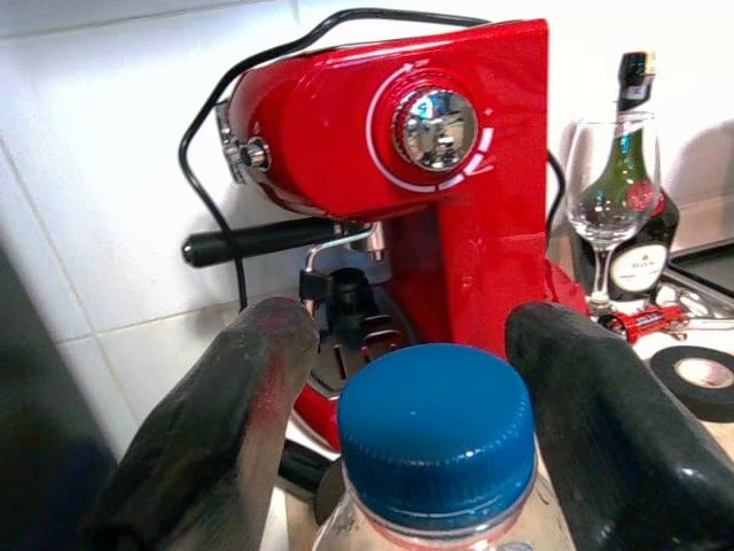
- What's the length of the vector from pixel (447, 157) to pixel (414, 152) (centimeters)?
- 2.2 cm
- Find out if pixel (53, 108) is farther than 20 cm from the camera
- yes
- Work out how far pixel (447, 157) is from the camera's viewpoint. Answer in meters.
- 0.272 m
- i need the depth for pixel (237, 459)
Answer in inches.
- 2.4 in
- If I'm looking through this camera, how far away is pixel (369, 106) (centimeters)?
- 26.5 cm
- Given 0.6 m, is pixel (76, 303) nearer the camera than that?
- yes
